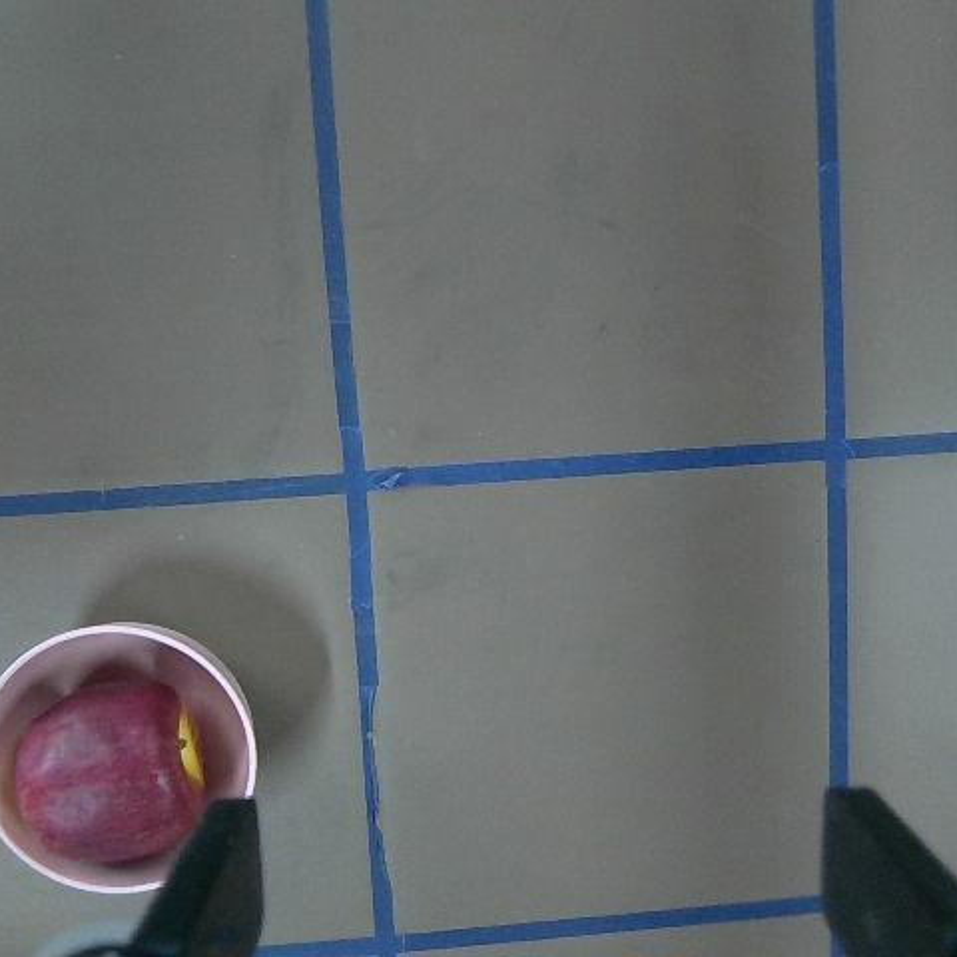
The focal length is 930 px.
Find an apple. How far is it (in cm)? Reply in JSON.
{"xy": [110, 786], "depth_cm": 38.0}
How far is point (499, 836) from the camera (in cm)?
46.6
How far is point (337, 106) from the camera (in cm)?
42.1
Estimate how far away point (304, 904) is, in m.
0.465
